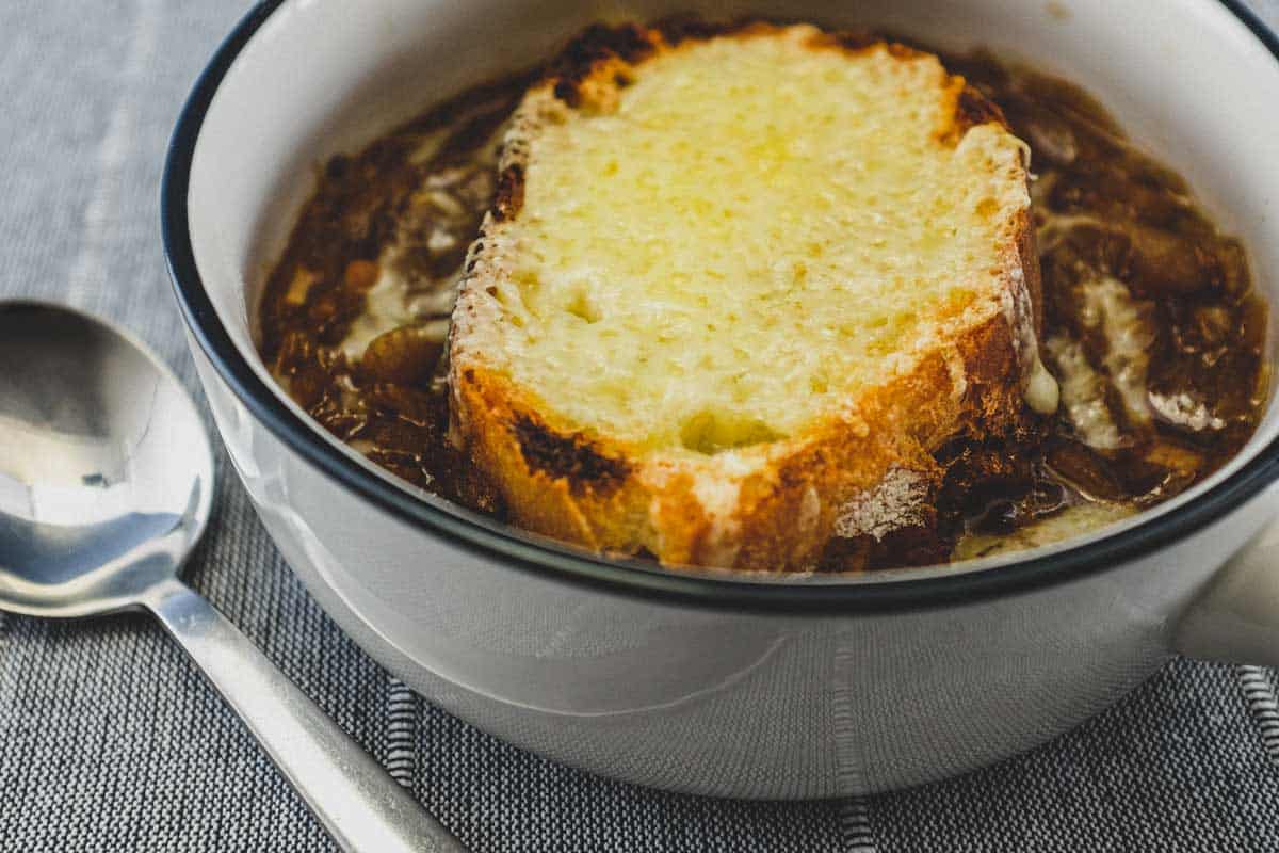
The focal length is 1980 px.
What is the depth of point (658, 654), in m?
0.190
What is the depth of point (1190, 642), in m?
0.208
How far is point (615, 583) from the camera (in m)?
0.182
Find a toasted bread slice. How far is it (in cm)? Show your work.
Position in the image: (741, 294)
Opposite edges: (454, 432), (1027, 156)
Apparent size = √((1027 - 454)² + (432 - 156)²) = 636 px
Actual size ≈ 7.6 cm
Depth = focal length · actual size / apparent size = 1980 · 7.6 / 636 = 23.7 cm
